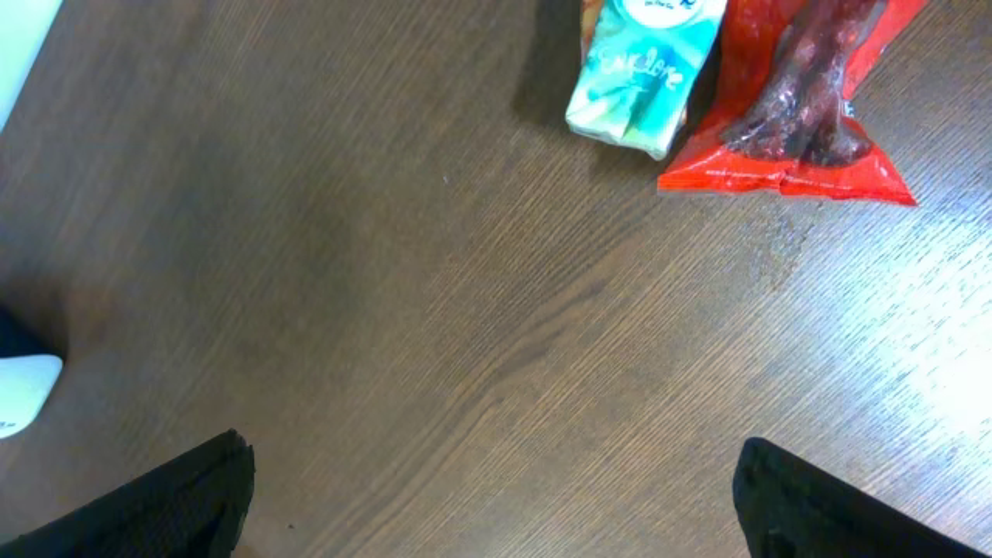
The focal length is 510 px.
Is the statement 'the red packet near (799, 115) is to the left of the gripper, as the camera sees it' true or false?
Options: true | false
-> false
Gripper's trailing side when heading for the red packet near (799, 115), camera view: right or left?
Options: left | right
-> left
